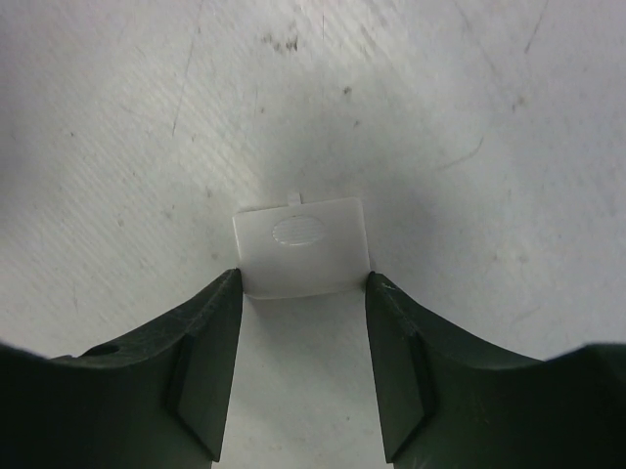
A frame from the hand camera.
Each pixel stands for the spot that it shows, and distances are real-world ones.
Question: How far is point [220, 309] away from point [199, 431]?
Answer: roughly 1.3 inches

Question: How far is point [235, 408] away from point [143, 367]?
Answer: roughly 5.2 inches

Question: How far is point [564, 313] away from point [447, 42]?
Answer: roughly 4.4 inches

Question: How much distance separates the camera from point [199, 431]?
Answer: roughly 3.5 inches

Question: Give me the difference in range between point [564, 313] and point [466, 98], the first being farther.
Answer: roughly 0.8 inches

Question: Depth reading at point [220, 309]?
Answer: roughly 4.3 inches

